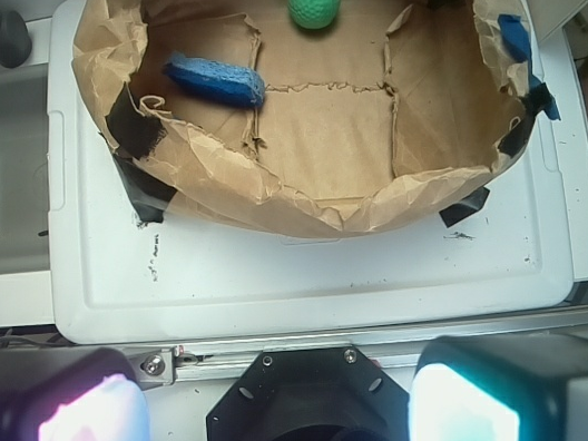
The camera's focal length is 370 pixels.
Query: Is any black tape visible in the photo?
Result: Yes, there are pieces of black tape in view.
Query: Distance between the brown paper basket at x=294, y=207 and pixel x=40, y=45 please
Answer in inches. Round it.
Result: 12 inches
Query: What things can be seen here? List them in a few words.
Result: Paper bag, green ball, blue object, white lid, tape, gripper
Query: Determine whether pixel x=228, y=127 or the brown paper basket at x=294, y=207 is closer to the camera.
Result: the brown paper basket at x=294, y=207
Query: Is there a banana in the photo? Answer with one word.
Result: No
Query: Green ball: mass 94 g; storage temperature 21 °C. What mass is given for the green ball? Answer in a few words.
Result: 94 g
